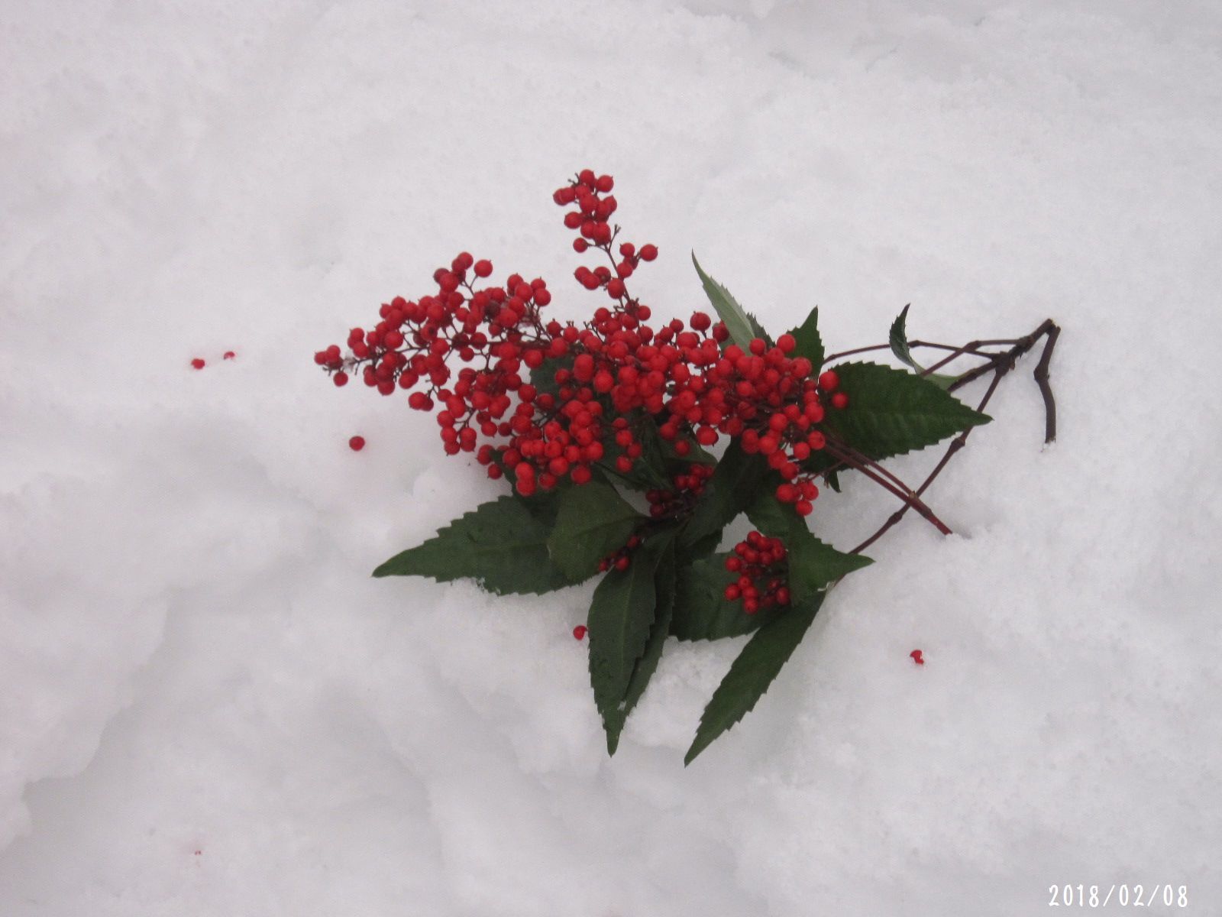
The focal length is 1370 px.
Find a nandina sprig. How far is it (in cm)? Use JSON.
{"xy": [651, 450], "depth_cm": 47.5}
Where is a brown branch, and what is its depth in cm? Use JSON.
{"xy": [999, 373], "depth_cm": 50.9}
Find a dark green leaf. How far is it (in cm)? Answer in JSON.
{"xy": [651, 646], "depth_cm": 47.1}
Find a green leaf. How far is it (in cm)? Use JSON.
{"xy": [621, 629], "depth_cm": 46.5}
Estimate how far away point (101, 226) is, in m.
0.557
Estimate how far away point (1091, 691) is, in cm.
47.9
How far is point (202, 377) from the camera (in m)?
0.531
